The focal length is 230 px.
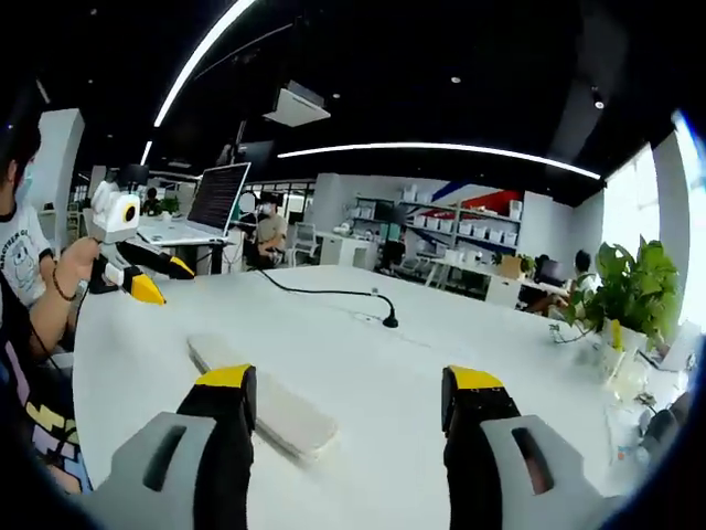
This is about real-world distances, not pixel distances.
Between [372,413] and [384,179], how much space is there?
5.566 m

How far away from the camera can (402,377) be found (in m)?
0.321

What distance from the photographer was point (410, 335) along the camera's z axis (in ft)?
1.595

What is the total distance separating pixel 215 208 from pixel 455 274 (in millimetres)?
3730

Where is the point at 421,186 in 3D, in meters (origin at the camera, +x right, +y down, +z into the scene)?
(1.623, -1.783, 4.910)

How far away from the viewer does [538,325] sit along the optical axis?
623 millimetres

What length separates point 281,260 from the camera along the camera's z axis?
266.8 cm

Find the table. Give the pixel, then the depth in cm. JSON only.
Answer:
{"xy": [463, 342], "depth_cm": 46.6}

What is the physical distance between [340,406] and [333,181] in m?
5.809

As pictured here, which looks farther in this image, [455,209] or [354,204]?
[354,204]

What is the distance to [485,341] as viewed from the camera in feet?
1.559

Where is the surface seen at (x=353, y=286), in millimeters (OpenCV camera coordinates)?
(11, 78, 831)

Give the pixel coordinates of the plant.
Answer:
[629, 290]

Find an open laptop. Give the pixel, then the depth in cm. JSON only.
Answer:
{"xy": [210, 204], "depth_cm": 69.5}

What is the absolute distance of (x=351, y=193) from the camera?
5601 mm

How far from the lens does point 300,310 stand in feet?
1.736

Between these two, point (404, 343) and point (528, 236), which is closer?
point (404, 343)

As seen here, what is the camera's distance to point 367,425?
0.214 metres

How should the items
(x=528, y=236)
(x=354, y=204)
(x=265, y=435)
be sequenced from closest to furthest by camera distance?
(x=265, y=435) < (x=528, y=236) < (x=354, y=204)

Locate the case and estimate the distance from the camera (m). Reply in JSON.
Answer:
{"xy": [264, 406], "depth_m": 0.189}

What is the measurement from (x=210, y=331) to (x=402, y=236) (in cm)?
391.4
